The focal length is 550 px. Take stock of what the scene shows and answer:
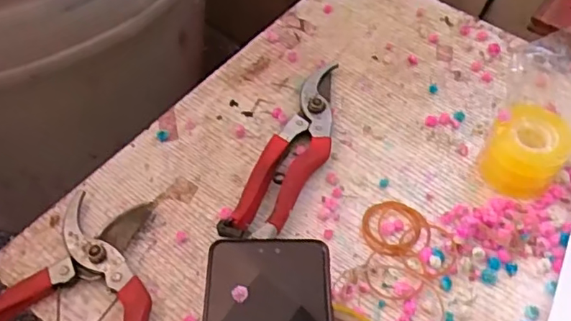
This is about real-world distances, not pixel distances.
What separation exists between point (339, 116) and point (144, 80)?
40.3 centimetres

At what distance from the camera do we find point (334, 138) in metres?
0.48

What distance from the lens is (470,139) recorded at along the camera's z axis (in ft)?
1.56

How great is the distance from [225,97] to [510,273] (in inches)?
11.05

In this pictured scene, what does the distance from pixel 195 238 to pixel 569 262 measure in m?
0.27

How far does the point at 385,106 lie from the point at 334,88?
0.05 meters

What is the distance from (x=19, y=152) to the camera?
0.79 m

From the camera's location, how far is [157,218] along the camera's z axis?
1.392ft

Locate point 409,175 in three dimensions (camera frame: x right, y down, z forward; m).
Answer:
(0.103, 0.012, 0.454)

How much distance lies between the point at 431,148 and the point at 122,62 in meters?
0.43

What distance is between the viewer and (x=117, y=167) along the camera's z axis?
456 millimetres

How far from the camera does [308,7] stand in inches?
22.96

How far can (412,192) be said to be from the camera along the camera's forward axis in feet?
1.46

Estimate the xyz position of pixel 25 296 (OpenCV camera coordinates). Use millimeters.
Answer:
(-176, 92, 372)

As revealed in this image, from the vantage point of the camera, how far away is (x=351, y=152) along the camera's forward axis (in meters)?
0.47

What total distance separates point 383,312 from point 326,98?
19.7cm

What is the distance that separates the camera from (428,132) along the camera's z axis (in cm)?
48.1

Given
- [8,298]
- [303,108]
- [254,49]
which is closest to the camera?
[8,298]

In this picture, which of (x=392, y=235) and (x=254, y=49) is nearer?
(x=392, y=235)

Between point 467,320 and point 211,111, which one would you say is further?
point 211,111

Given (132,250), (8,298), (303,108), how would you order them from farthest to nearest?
(303,108) > (132,250) > (8,298)

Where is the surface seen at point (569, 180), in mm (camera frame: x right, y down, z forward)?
(233, 16, 449)

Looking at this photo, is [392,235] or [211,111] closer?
[392,235]
